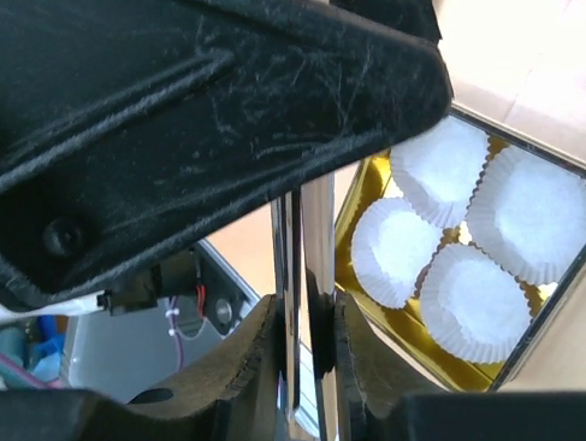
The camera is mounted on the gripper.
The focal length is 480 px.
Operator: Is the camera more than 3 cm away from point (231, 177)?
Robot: yep
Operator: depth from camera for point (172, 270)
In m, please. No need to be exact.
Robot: about 0.59 m
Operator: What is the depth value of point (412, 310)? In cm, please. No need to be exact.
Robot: about 37 cm
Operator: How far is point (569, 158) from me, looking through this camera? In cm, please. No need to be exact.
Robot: about 30 cm
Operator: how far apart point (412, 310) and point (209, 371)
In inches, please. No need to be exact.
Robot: about 12 in
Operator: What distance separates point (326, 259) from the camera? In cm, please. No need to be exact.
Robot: about 12 cm
